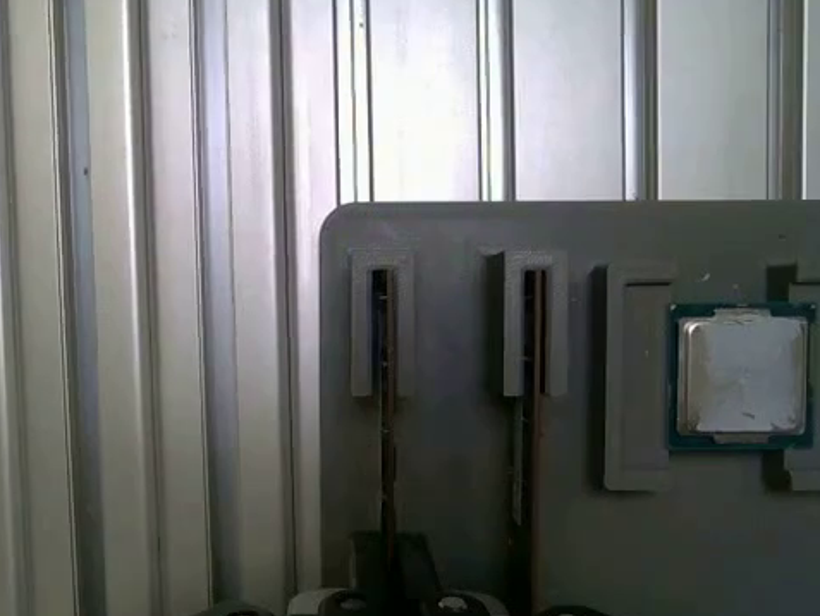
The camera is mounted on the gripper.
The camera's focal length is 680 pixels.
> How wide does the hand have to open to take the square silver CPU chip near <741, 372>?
I'd put it at 32 millimeters.
